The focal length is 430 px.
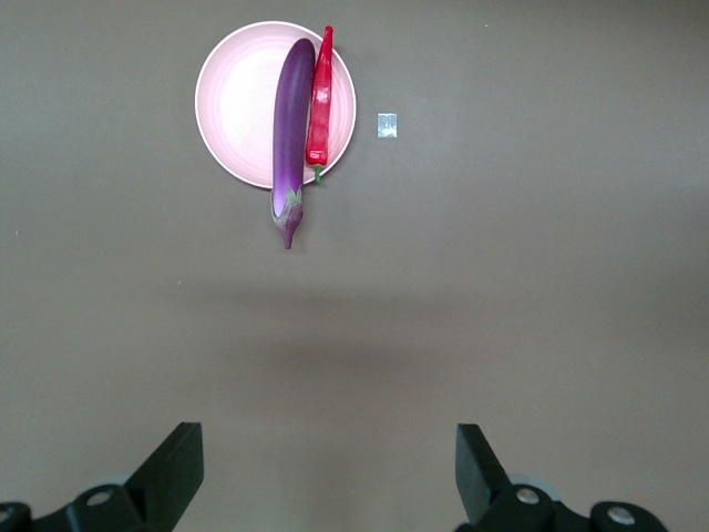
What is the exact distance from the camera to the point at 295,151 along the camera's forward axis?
50.6cm

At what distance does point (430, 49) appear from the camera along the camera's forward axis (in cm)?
53.7

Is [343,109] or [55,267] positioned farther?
[55,267]

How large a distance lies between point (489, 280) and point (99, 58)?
0.578 metres

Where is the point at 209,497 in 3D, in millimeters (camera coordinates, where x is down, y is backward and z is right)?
(338, -636, -221)

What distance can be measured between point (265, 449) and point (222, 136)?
43.9 cm

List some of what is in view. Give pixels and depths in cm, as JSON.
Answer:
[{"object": "small pale scrap", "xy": [387, 124], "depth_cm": 55.1}, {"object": "plate", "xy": [238, 101], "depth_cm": 54.0}]

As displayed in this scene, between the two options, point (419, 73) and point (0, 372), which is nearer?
point (419, 73)

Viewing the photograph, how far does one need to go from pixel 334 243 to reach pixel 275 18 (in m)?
0.290

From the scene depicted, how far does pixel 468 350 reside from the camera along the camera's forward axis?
1.976ft

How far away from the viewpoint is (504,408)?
61.8cm

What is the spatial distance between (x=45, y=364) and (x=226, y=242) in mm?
314

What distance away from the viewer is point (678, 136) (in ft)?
1.826

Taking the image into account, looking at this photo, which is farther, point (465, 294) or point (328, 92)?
point (465, 294)

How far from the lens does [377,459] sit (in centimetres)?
62.8

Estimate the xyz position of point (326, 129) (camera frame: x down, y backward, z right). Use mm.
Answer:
(-173, -523, -39)

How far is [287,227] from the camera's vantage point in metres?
0.514

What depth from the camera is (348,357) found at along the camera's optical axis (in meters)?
0.602
